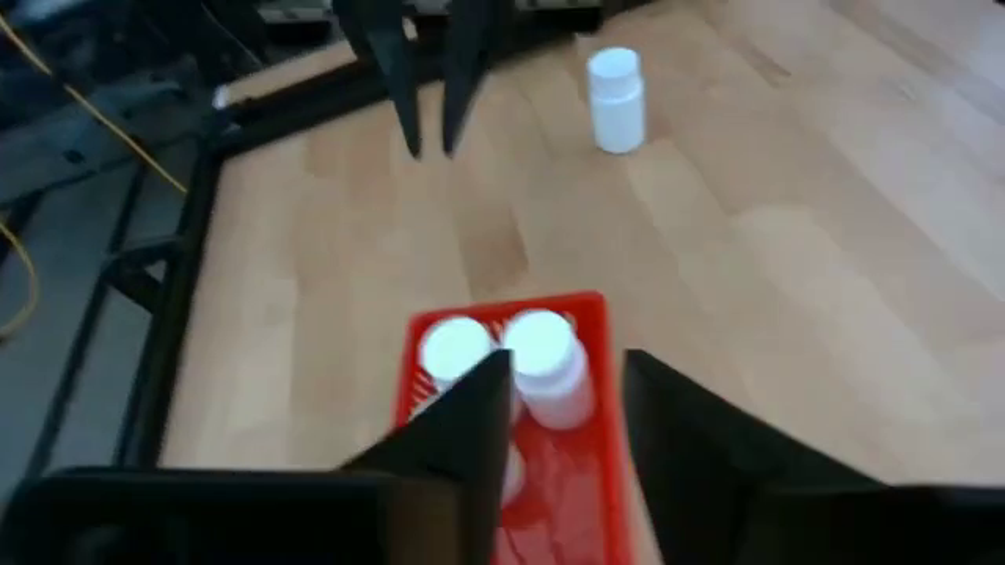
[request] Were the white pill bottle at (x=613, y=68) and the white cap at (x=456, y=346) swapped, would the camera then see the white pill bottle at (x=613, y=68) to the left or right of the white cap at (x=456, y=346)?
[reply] left
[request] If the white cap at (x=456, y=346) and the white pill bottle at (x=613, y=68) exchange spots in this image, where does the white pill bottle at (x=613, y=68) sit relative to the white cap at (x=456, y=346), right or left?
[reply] left
